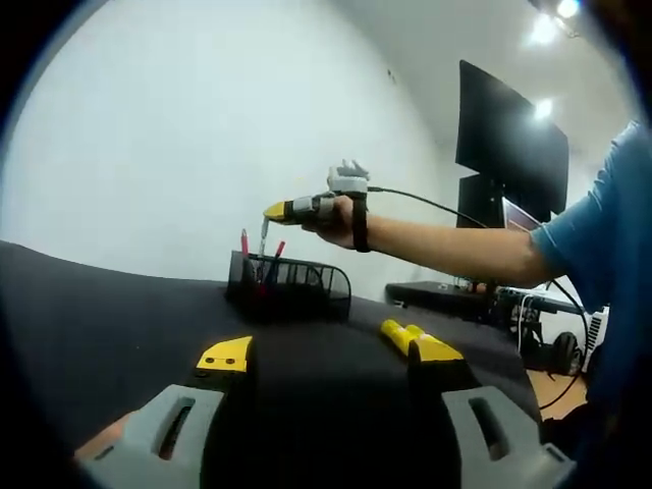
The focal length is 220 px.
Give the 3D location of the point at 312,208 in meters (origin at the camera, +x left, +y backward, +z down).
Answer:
(0.029, -0.338, -0.059)

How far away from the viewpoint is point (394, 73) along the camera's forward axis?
1253 millimetres

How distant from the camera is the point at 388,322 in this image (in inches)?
13.34

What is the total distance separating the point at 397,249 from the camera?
30.8cm

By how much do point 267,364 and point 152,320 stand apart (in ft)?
0.537

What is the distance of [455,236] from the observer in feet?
0.874

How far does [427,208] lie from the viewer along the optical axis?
5.808 feet

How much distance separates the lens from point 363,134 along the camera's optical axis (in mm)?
971

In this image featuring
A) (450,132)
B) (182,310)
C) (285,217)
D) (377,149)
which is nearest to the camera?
(182,310)

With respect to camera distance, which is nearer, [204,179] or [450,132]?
[204,179]

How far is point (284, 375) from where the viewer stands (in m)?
0.177

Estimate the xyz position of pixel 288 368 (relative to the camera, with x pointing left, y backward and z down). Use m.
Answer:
(0.043, -0.193, 0.126)

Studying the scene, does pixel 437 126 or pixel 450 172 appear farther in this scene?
pixel 450 172

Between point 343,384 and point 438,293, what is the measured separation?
112.8 cm

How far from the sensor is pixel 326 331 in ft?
1.076

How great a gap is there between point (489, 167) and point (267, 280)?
627 mm

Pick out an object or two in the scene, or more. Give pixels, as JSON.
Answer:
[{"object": "black monitor", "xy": [509, 144]}, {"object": "black table", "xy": [112, 317]}, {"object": "thin pen", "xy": [264, 235]}, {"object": "black mesh holder", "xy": [291, 286]}]

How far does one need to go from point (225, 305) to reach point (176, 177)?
339mm
